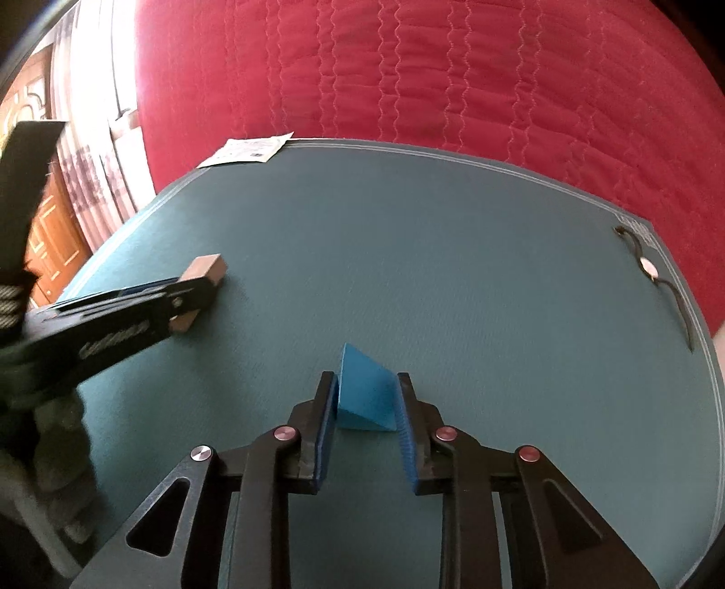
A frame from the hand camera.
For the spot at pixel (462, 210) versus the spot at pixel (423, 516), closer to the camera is the spot at pixel (423, 516).
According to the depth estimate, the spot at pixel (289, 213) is 0.226m from the camera.
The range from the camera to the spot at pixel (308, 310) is 0.155m.
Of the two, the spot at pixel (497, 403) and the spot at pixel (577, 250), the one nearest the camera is the spot at pixel (497, 403).
